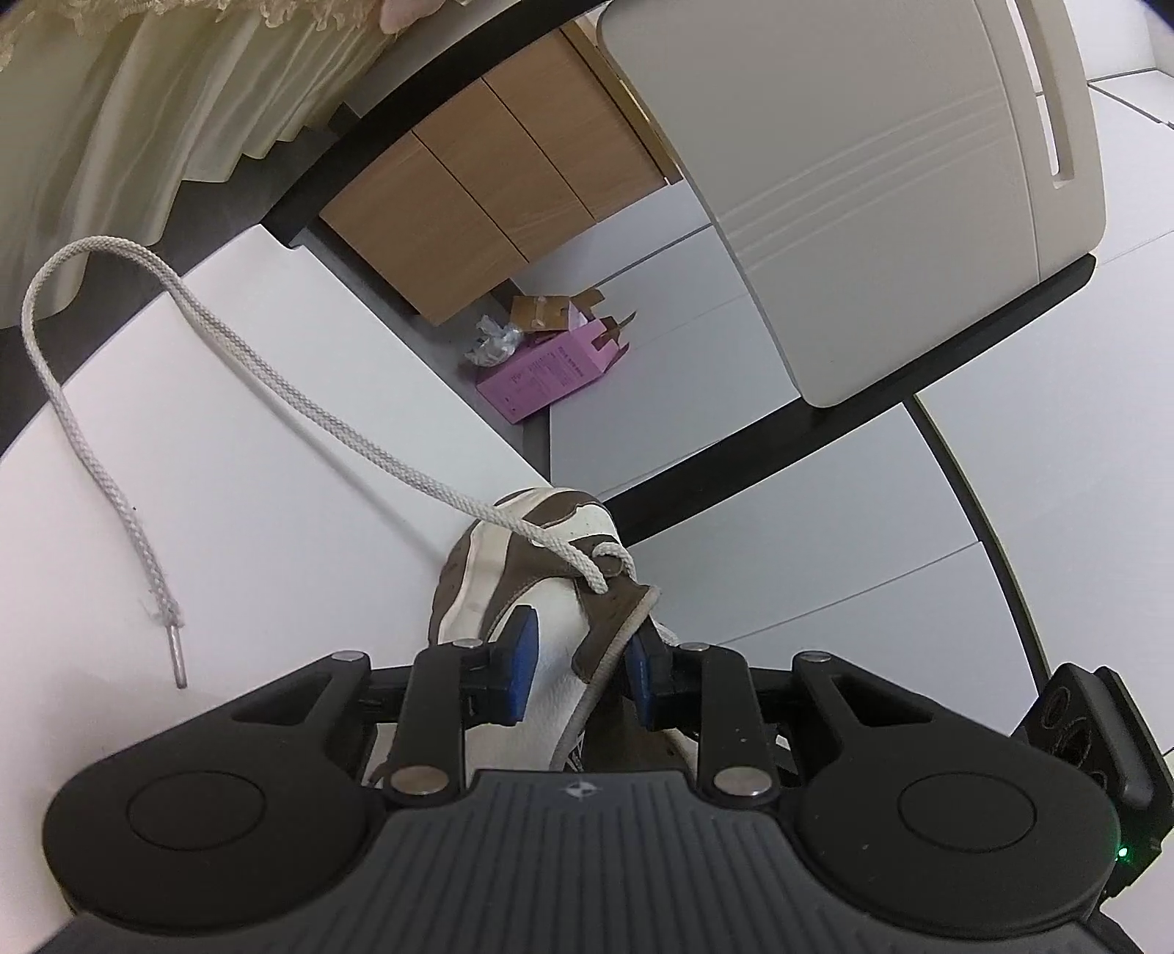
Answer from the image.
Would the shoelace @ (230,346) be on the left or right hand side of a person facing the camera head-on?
right
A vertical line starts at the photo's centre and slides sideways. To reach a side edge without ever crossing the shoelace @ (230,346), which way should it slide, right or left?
right
